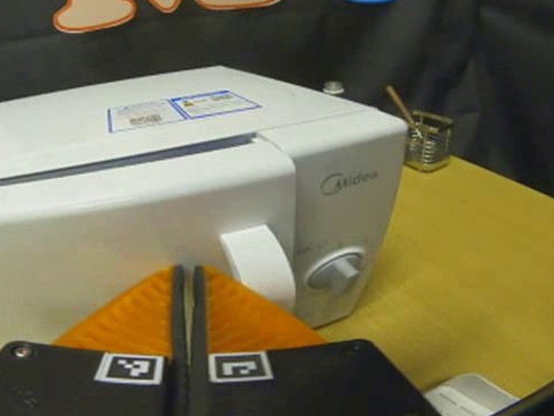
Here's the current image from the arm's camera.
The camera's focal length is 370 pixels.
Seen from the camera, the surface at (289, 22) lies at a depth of 518 mm.
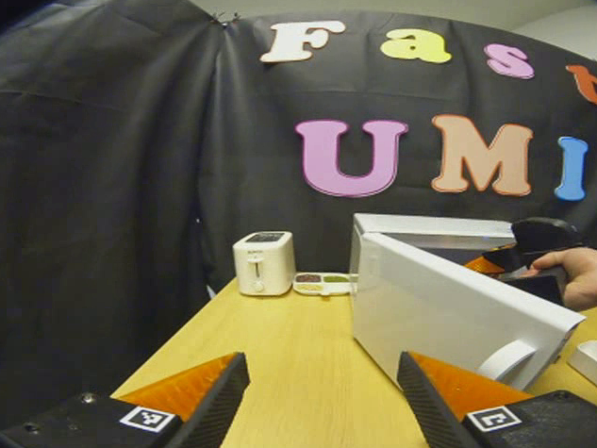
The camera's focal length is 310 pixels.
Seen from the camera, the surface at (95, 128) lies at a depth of 498 mm.
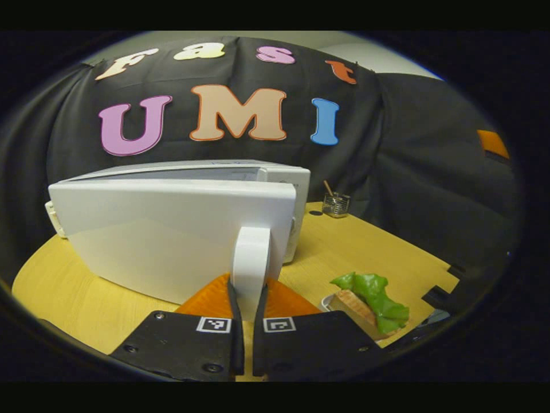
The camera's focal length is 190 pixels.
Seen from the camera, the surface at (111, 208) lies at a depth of 128 mm.
